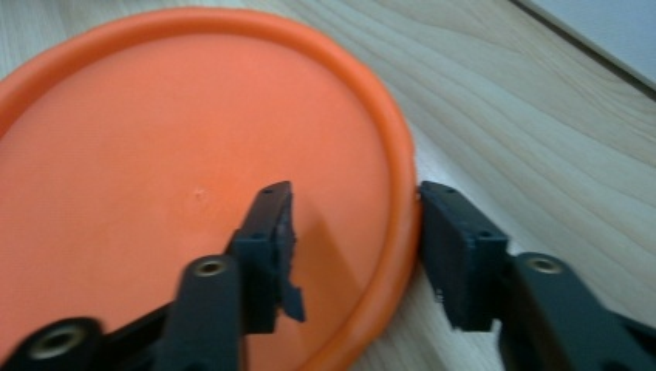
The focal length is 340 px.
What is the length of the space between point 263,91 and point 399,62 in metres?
0.063

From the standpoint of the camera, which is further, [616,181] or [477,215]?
[616,181]

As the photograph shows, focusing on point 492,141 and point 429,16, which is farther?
point 429,16

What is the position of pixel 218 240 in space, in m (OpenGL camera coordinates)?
(-0.032, -0.016, -0.100)

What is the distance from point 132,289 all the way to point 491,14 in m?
0.184

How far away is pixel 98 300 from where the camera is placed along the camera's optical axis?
0.308 feet

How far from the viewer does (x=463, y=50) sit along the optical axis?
14.8 centimetres

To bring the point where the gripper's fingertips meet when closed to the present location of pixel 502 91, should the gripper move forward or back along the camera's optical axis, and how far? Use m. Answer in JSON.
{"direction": "forward", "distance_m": 0.023}

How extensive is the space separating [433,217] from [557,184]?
6.2 cm

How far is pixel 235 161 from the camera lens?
114mm

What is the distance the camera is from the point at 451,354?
9.3 centimetres

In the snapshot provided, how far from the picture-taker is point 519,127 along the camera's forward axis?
0.127 m

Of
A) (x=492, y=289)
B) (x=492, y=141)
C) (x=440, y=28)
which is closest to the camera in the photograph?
(x=492, y=289)

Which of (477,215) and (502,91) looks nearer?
(477,215)

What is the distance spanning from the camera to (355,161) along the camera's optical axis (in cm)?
10.6

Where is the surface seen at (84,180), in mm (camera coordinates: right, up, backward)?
(-83, 2, -114)

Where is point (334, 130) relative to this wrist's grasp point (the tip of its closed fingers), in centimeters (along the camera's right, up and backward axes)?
(-0.6, 2.7, -0.2)

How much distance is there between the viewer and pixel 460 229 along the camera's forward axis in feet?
0.229

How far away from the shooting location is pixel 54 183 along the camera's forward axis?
0.373 feet

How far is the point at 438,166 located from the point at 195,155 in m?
0.087

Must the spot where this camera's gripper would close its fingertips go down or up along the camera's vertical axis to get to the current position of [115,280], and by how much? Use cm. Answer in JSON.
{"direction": "down", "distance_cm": 1.9}

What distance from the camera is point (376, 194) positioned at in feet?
0.329

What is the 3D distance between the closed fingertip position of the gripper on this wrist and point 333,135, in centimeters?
2.6

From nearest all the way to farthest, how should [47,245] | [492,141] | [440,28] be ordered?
1. [47,245]
2. [492,141]
3. [440,28]

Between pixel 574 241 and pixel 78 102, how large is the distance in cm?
18.6

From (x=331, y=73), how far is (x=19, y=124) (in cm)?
12.2

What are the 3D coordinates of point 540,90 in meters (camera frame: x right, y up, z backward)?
(0.086, 0.039, -0.134)
